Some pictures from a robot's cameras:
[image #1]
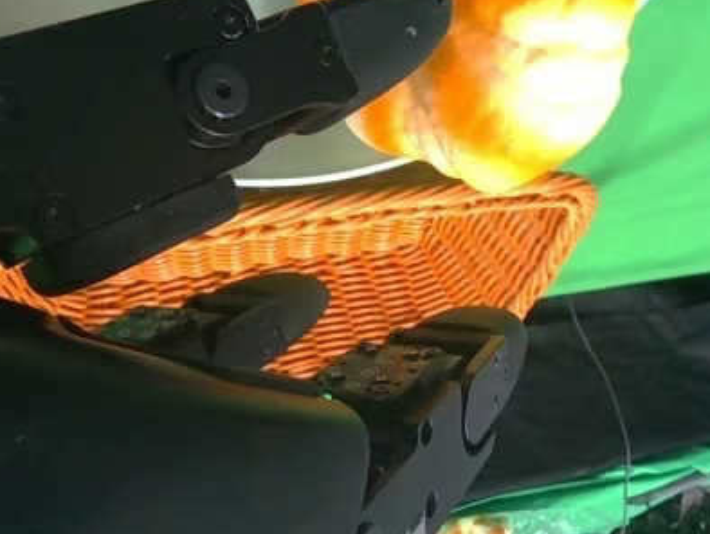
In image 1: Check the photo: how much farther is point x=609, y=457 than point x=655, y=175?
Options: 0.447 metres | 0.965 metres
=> 0.447 metres
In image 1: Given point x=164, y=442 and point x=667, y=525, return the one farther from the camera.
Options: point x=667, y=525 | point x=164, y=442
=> point x=667, y=525
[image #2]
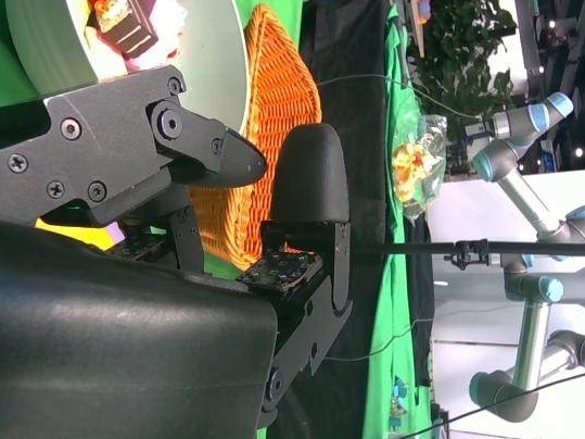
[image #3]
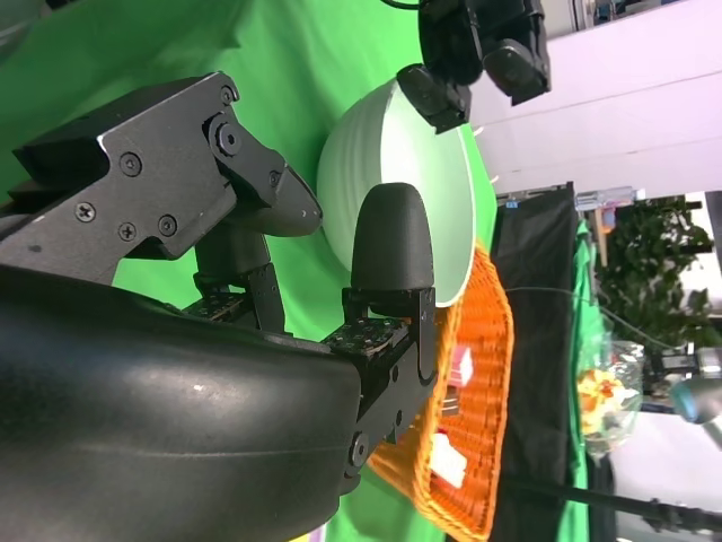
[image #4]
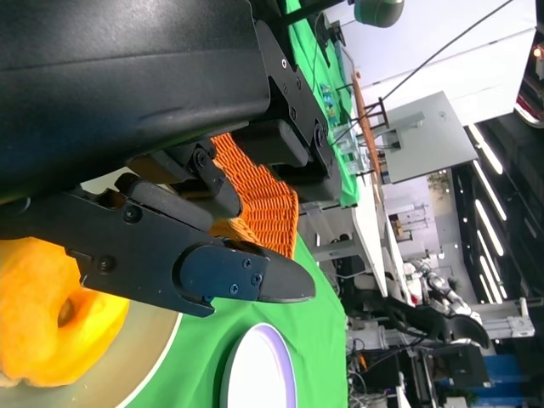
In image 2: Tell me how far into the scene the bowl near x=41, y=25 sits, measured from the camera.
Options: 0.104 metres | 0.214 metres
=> 0.214 metres
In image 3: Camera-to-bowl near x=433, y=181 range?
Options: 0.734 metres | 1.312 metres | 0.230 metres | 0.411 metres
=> 0.411 metres
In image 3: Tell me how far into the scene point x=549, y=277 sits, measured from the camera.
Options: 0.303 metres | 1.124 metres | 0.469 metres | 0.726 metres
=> 1.124 metres
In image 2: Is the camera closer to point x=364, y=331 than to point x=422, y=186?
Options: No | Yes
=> Yes
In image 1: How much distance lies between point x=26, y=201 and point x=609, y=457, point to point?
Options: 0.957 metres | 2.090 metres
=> 0.957 metres
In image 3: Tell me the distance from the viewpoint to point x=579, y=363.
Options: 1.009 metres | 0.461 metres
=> 1.009 metres
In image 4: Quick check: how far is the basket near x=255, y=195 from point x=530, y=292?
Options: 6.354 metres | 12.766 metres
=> 6.354 metres
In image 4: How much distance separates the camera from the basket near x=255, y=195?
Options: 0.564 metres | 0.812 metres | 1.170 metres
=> 0.564 metres
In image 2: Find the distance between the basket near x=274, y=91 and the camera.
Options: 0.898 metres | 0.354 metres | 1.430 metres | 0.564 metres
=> 0.564 metres
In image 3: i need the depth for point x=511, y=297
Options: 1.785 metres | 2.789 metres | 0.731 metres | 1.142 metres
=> 1.142 metres
